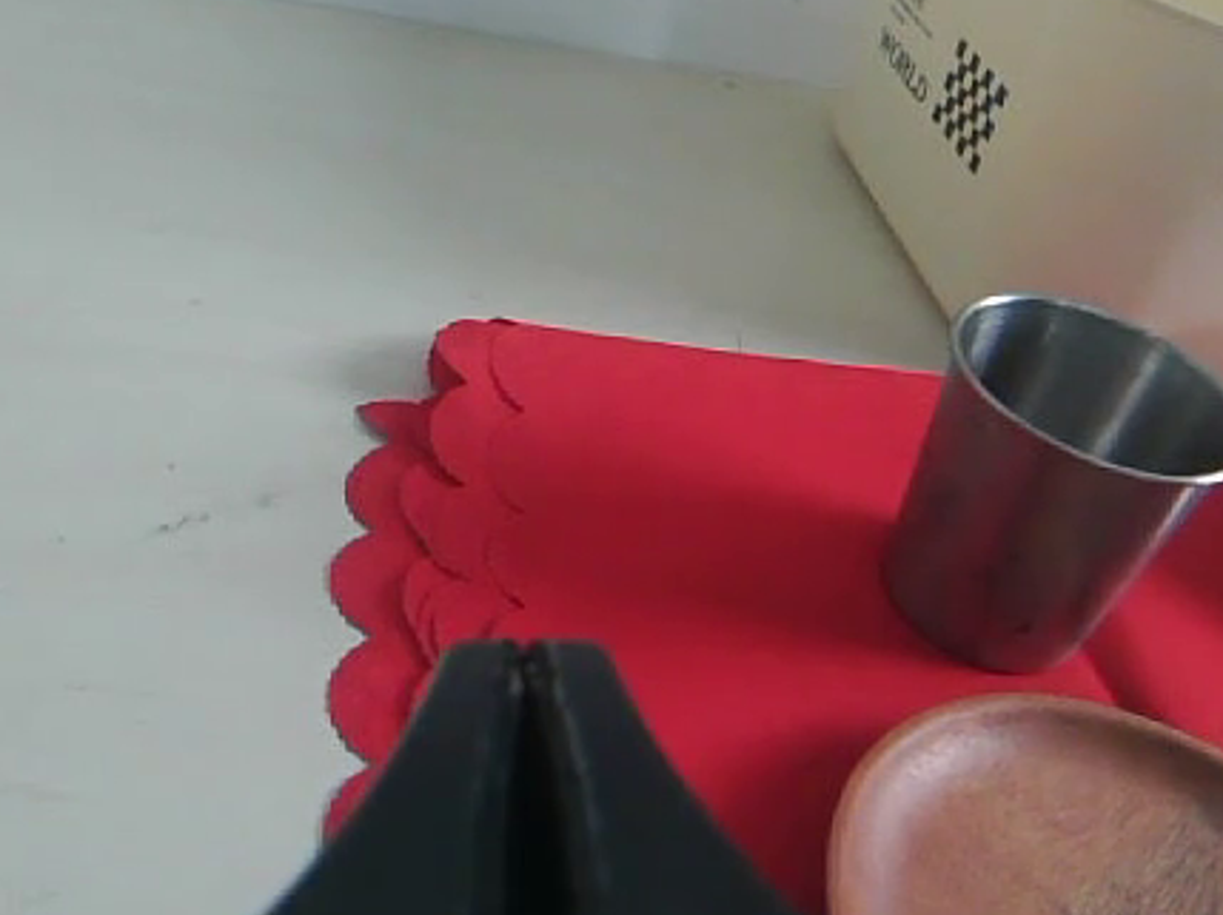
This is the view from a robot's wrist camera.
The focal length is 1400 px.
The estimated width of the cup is 7 cm.
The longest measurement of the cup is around 10 cm.
